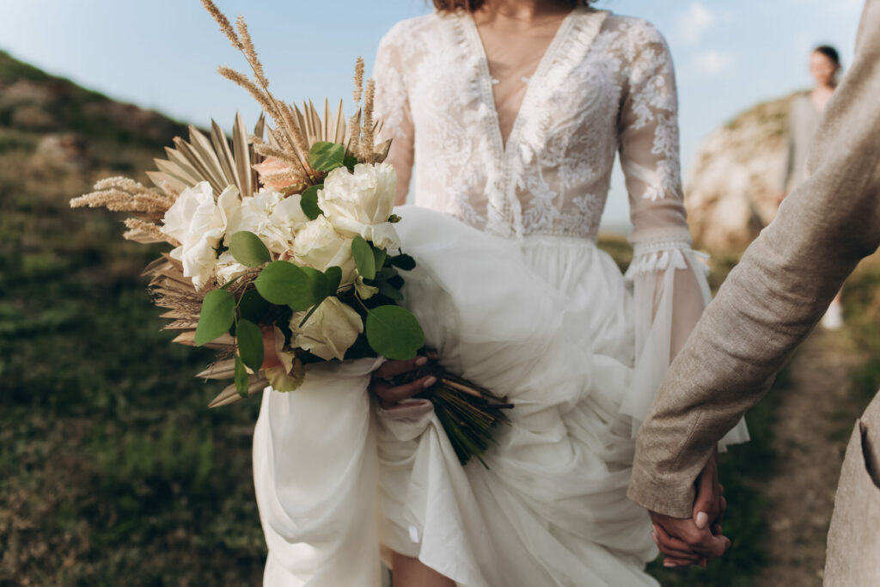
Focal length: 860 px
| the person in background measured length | 1.4 meters |
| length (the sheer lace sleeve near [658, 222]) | 0.6 meters |
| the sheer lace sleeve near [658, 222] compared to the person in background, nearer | the sheer lace sleeve |
